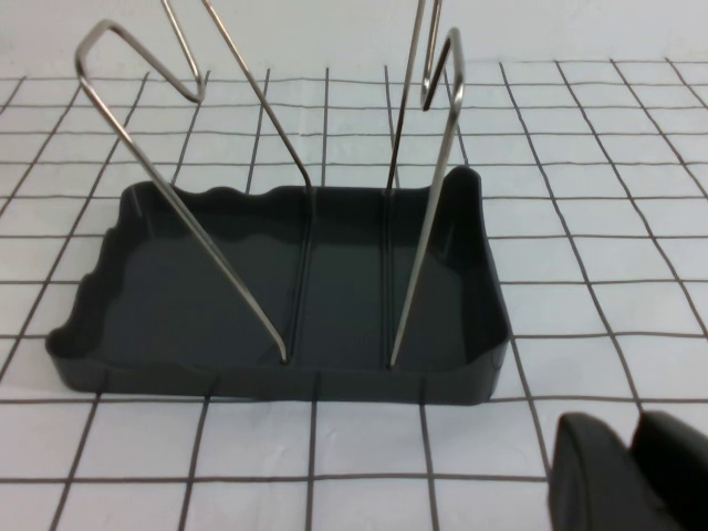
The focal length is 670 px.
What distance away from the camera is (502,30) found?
0.54m

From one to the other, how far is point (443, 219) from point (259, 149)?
0.15m

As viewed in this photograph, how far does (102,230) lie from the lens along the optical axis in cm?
39.7

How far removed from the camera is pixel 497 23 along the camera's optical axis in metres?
0.53

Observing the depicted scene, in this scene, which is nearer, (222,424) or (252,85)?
(222,424)

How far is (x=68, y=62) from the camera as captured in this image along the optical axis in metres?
0.54

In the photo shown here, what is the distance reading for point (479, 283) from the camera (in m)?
0.35

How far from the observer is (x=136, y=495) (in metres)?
0.27

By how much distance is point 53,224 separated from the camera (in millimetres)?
401

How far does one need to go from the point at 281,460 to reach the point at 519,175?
0.843 ft

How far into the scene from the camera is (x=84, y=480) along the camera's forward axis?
27.7 centimetres

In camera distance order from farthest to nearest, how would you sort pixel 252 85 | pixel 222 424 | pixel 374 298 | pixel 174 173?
pixel 252 85 → pixel 174 173 → pixel 374 298 → pixel 222 424

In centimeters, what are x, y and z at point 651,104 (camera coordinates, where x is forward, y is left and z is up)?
(51.5, -22.7, 13.3)

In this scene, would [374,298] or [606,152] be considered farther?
[606,152]

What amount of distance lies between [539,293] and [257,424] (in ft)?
0.55

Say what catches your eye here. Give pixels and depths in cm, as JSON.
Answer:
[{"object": "rack", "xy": [276, 382], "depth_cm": 29.8}]

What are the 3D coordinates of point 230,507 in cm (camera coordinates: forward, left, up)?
(26.9, 4.8, -9.1)

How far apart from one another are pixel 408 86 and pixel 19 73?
0.31m
